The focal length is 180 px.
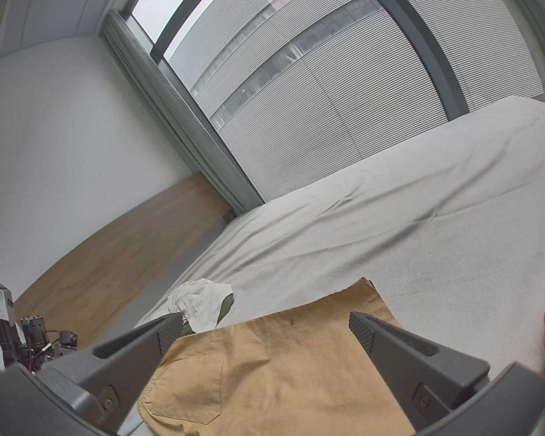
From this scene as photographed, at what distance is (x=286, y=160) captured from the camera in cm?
115.6

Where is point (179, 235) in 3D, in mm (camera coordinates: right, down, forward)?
(-579, 109, 1037)

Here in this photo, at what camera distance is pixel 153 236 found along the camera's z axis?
917mm

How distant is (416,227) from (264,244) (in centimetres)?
46.4

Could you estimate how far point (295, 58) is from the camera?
2.718 feet

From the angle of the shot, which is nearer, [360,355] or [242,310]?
[360,355]

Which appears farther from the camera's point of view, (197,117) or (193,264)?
(197,117)

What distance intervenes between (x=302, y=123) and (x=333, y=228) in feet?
2.653

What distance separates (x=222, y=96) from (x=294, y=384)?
147.0cm

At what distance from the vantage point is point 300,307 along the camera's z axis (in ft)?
0.873

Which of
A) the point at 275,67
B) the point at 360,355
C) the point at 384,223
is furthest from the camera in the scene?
the point at 275,67

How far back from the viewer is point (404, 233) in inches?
11.29

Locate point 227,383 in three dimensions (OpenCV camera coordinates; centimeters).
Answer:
(-6.6, 24.8, 20.3)

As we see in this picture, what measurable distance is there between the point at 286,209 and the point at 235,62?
3.367 feet

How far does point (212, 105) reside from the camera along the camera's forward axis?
1.168 m

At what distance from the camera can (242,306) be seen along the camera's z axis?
0.398 m

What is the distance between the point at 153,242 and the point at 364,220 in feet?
3.404

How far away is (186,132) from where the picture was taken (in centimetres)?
113.2

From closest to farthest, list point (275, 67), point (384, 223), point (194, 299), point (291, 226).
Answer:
point (384, 223) < point (194, 299) < point (291, 226) < point (275, 67)

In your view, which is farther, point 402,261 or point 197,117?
point 197,117

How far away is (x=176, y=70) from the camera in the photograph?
1.111 m

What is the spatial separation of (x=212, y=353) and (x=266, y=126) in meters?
1.189

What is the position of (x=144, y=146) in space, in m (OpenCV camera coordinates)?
(-0.922, -0.527, 1.078)
